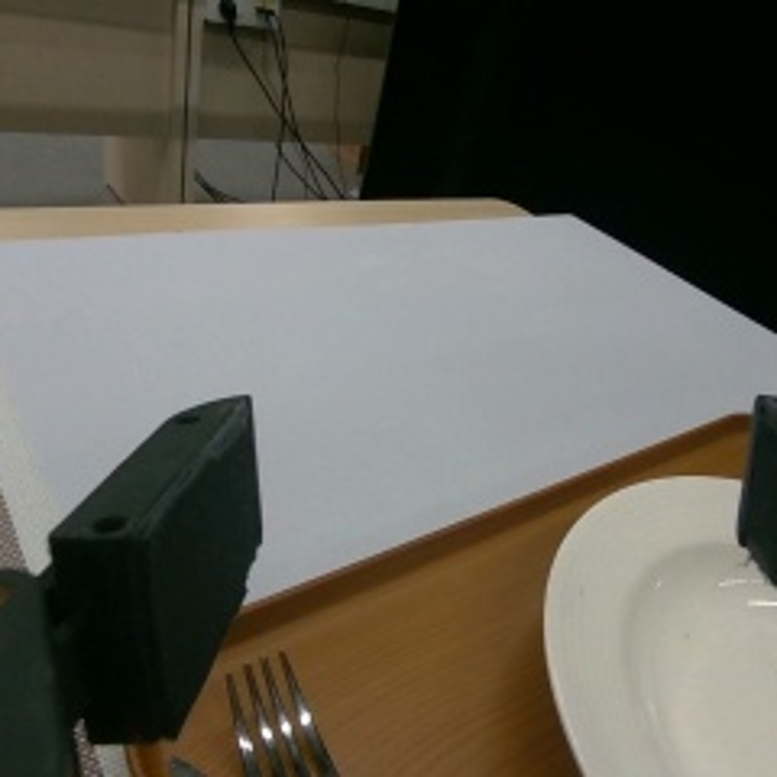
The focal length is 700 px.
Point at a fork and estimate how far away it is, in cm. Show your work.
Location: (273, 726)
Edge pixels: (238, 742), (309, 711)
Span in the image = sqrt((309 - 238)^2 + (742 - 711)^2) = 77 px
True span: about 2.1 cm
Distance from the camera = focal length * true span / span in the image = 700 * 2.1 / 77 = 19.1 cm
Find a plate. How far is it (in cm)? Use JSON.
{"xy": [704, 691], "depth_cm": 25.0}
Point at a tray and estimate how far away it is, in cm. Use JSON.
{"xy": [406, 632], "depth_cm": 24.5}
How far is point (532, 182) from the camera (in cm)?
141.8
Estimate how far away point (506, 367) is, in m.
0.427
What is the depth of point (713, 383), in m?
0.481
